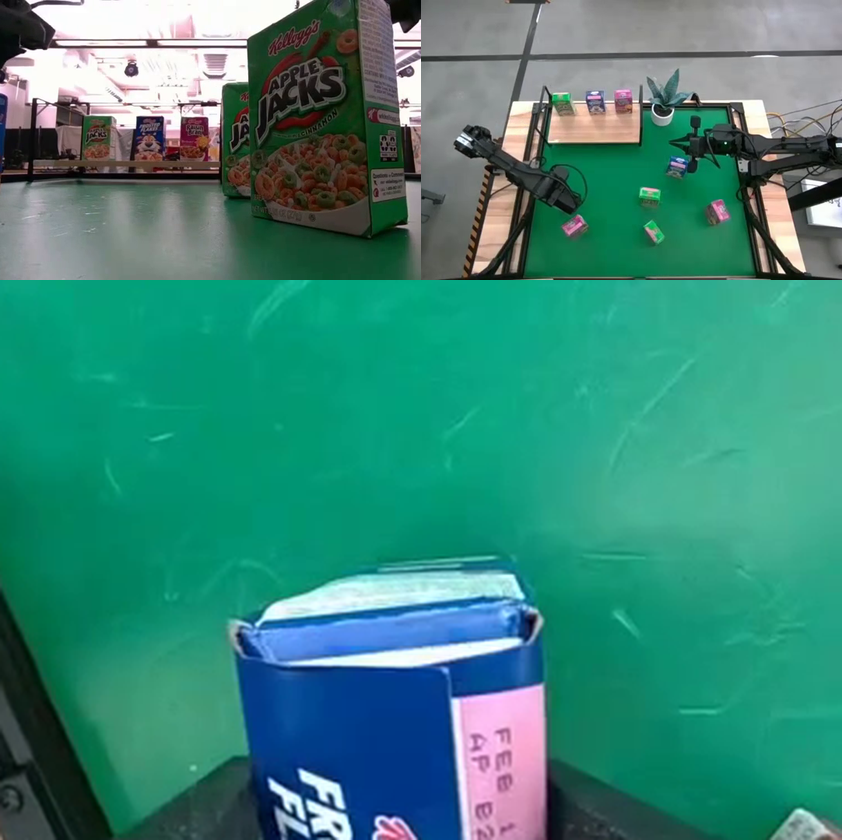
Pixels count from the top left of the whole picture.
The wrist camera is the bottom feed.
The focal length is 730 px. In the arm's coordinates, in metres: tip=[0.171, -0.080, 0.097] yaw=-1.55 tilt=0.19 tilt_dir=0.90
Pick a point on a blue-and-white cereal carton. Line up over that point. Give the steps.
Blue-and-white cereal carton: pixel (390, 809)
Spot straight below the gripper: (397, 787)
Offset right in the image: about 0.000 m
Offset up in the image: about 0.005 m (measured in the arm's xy plane; from this camera angle, the point appears below the landing spot)
Image right, in the arm's axes = (cos(yaw), sin(yaw)) = (cos(-1.55), sin(-1.55)) = (0.021, -1.000)
Image up, in the arm's axes = (-sin(yaw), cos(yaw)) = (1.000, 0.021)
Move = offset right * image right + offset up * image up = 0.000 * (0.021, -1.000) + 0.005 * (1.000, 0.021) = (0.005, 0.000) m
Target = tip + move = (0.171, -0.080) + (0.005, 0.000) = (0.176, -0.080) m
Length of the move = sqrt(0.005^2 + 0.000^2) = 0.005 m
Lined up already (within 0.02 m)? 0.005 < 0.02, so yes
